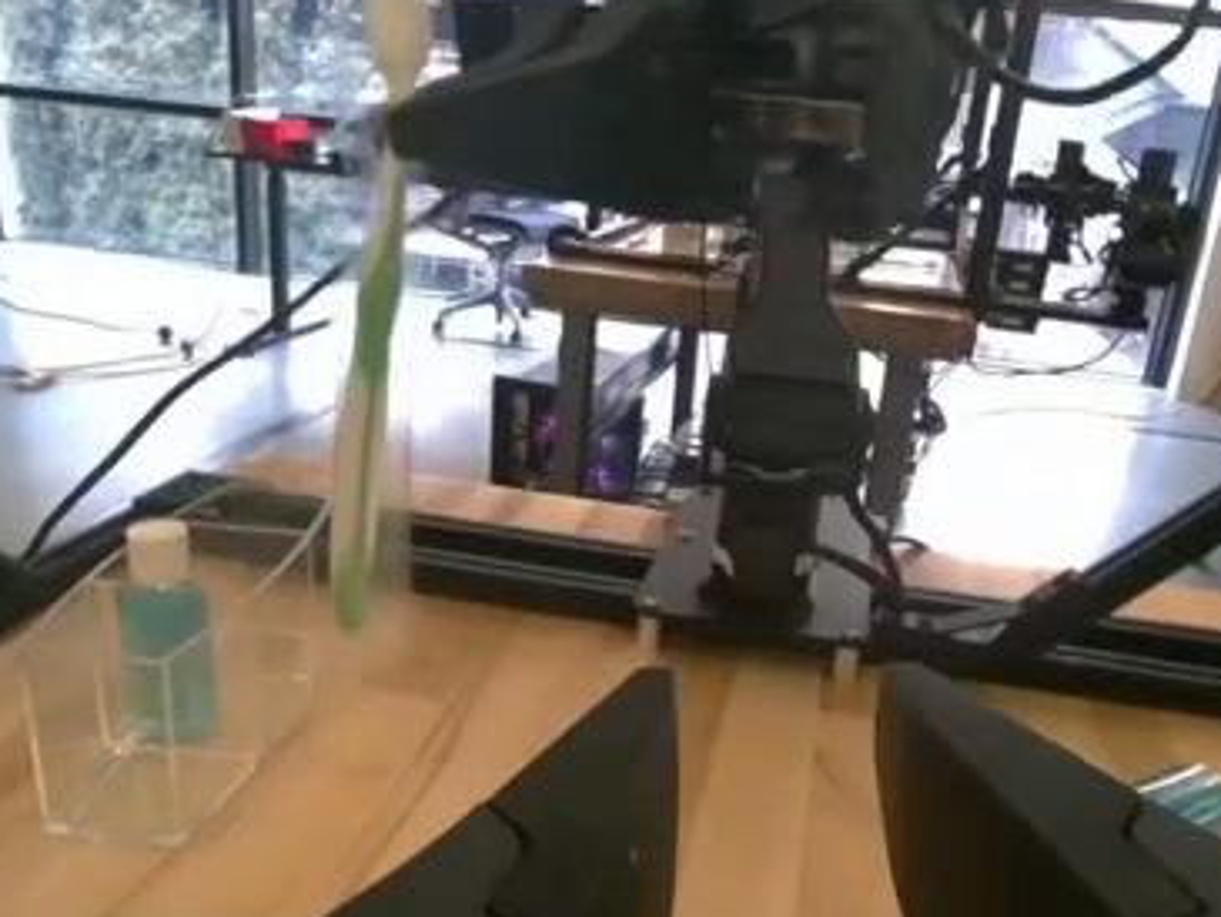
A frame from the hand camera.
Q1. Give the true size of the small blue bottle near (165, 627) along its longest axis. [centimeters] Tell me briefly.
A1. Estimated 9.3 cm.

Q2. The small blue bottle near (165, 627) is how far from the camera? [centimeters] Tell me briefly.
A2. I'd estimate 42.6 cm.

Q3. the small blue bottle near (165, 627), width
[centimeters] Tell me briefly.
A3. Looks like 3.4 cm.

